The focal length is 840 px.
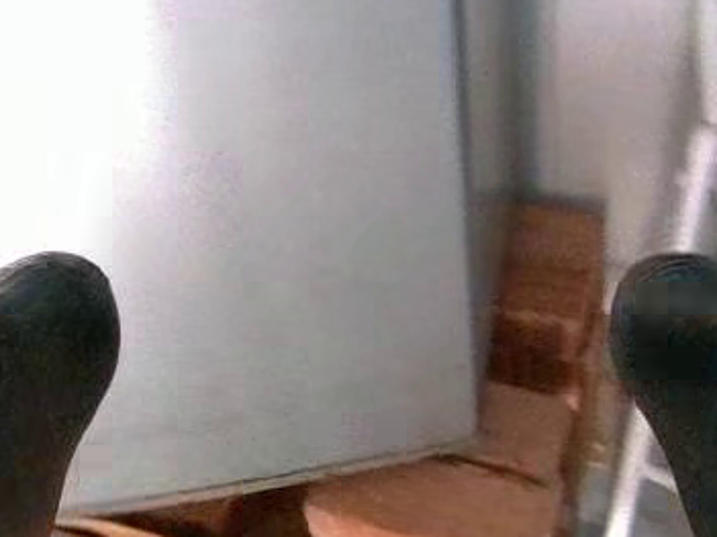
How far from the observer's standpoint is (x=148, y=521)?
3.013ft

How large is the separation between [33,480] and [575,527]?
869mm

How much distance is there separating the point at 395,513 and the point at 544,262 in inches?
12.96

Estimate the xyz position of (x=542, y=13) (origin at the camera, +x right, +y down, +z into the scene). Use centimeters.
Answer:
(19.4, -27.0, 88.5)

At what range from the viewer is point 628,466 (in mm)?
751

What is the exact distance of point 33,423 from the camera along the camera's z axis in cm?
7.8

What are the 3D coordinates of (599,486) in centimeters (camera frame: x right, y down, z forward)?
(26.0, 23.7, 92.0)

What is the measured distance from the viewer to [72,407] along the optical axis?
91 millimetres

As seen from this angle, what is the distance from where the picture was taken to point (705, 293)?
0.088 meters

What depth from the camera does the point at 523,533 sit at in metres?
0.727

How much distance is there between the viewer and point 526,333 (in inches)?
34.94

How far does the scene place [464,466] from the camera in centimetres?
77.7

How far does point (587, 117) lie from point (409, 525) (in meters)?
0.492

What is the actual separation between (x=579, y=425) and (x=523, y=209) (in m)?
0.263

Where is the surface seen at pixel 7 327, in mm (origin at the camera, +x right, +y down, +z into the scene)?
(-32, 5, 74)

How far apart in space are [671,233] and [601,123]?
1.035ft

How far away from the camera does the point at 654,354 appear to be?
0.096 meters
